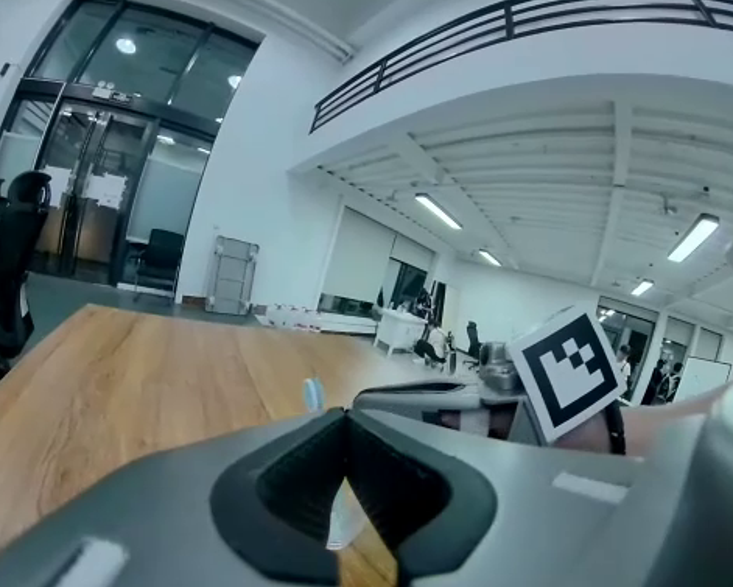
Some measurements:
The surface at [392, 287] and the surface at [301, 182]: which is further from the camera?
surface at [392, 287]
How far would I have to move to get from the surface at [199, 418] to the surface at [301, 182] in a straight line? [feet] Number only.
13.1
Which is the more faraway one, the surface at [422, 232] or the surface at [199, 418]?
surface at [422, 232]
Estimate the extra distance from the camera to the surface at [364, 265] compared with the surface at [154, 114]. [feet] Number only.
10.3
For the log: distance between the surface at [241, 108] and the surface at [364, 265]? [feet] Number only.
12.4
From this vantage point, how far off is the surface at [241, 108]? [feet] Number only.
8.9
